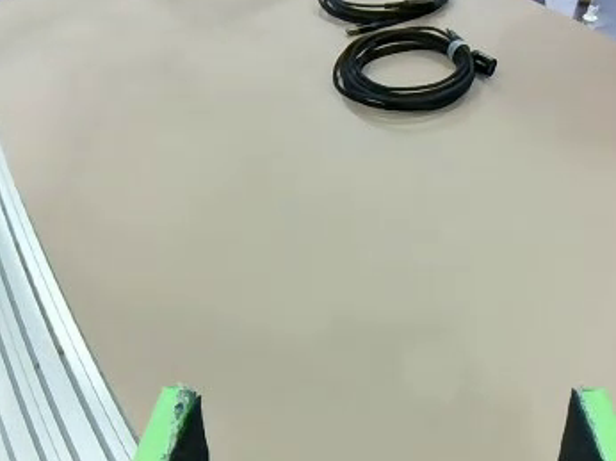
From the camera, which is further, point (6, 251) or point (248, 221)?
point (6, 251)

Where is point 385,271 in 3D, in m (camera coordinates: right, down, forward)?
(0.053, 0.028, 0.443)

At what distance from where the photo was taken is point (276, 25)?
73.2cm

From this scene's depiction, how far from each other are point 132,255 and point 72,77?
351mm

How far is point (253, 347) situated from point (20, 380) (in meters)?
0.336

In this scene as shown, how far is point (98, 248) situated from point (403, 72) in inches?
13.08

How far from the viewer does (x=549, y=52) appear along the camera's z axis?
2.023 ft

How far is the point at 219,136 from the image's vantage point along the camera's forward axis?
58.8 centimetres

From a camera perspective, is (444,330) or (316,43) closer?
(444,330)

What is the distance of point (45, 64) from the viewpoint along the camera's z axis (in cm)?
77.9

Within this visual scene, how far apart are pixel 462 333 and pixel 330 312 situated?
88 millimetres

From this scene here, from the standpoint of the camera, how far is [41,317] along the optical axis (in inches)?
26.09

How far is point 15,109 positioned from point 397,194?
484 millimetres

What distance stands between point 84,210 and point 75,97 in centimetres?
21.4

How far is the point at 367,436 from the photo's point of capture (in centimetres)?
35.7

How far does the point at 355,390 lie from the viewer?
0.380m

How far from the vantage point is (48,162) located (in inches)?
24.05

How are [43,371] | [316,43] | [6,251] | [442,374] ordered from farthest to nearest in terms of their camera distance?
[6,251] > [316,43] > [43,371] > [442,374]

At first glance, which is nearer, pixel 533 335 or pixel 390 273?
pixel 533 335

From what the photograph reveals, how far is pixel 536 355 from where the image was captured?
1.234ft

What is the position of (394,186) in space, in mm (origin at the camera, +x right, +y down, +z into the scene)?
(68, -35, 504)

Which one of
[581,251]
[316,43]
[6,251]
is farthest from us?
[6,251]

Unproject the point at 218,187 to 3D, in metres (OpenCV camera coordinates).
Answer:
(-0.075, -0.036, 0.535)
